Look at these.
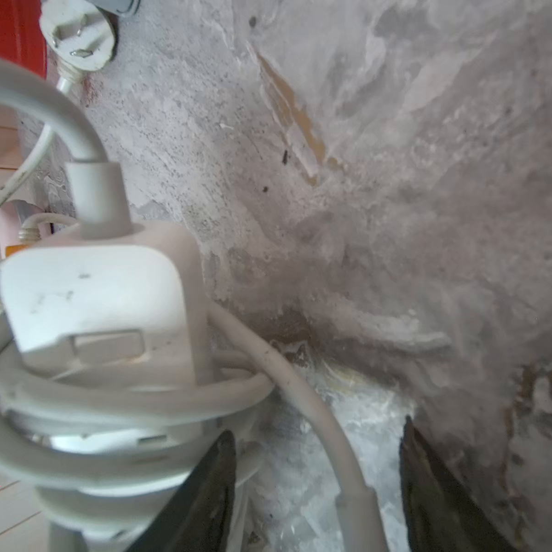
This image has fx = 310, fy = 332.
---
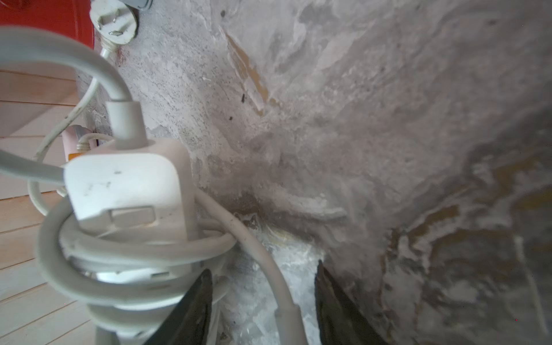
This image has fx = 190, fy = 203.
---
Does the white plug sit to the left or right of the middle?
Left.
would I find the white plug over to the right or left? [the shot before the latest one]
Left.
